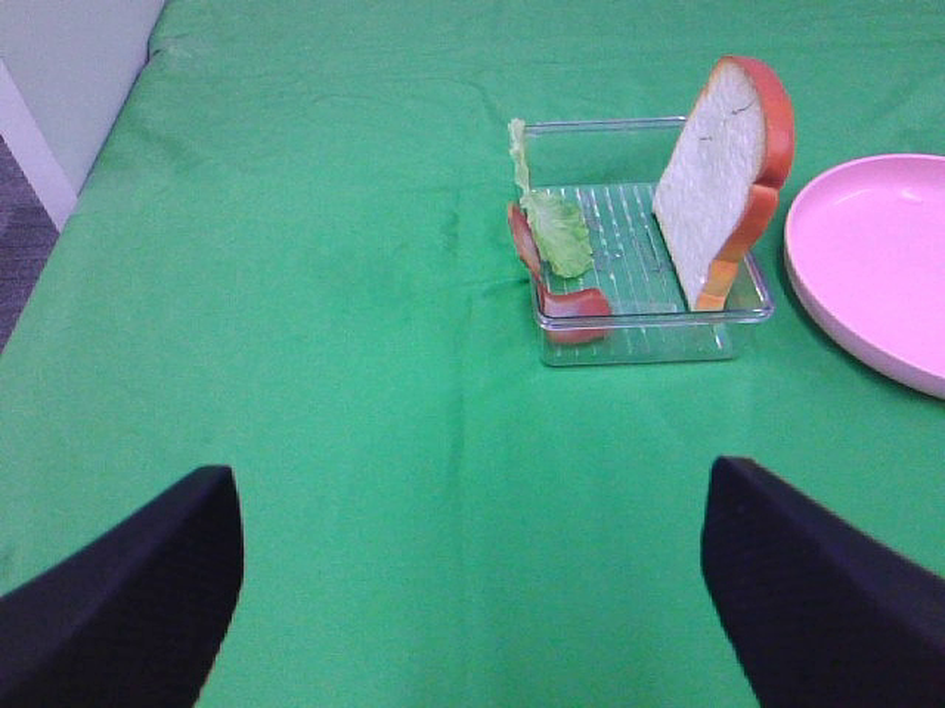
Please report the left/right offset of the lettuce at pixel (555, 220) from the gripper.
About 0.065 m to the right, I think.
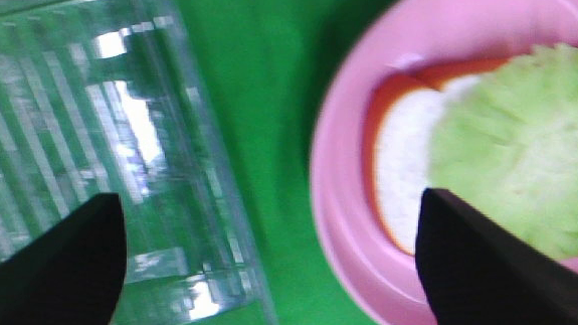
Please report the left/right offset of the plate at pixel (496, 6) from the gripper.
About 0.114 m to the right, I think.
